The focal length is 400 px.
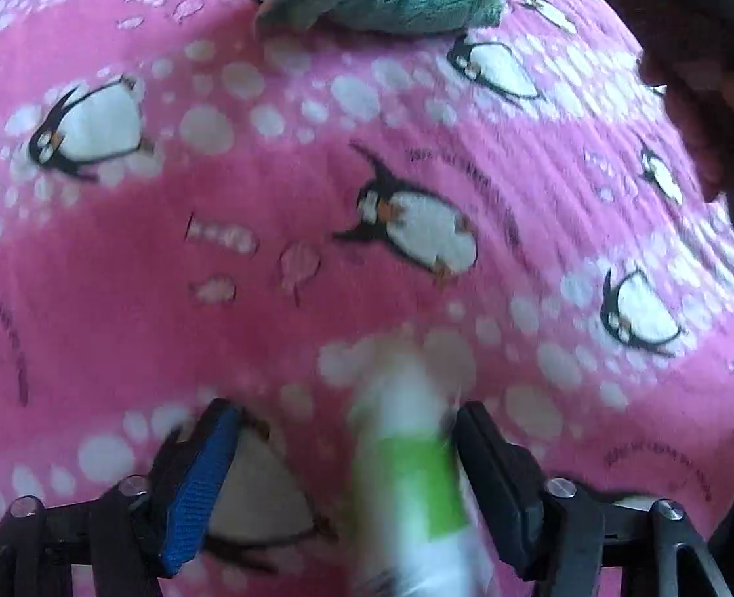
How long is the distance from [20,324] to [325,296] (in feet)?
0.361

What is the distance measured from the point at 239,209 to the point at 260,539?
0.355 ft

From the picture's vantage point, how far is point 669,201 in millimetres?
199

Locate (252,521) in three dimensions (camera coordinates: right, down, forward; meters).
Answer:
(-0.035, 0.069, 0.108)

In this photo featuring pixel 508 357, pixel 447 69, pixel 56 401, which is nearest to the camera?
pixel 56 401

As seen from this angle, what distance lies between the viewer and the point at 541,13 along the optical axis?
20.9cm

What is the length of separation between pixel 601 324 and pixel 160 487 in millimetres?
175

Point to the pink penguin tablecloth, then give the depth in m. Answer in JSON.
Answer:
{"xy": [90, 250], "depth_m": 0.114}

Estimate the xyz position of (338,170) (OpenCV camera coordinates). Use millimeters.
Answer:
(-10, -47, 142)

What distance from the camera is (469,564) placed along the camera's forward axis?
84 mm

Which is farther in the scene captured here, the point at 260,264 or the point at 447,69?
the point at 447,69

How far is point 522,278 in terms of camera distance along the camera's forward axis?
6.05 inches

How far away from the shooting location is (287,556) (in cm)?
10.7

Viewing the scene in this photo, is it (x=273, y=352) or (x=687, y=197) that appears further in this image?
(x=687, y=197)

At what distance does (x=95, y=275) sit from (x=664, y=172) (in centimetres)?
31.1

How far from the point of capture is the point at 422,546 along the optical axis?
0.083 m

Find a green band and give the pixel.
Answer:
[418, 506]

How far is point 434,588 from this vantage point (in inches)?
3.03

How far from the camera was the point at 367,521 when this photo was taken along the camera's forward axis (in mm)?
91
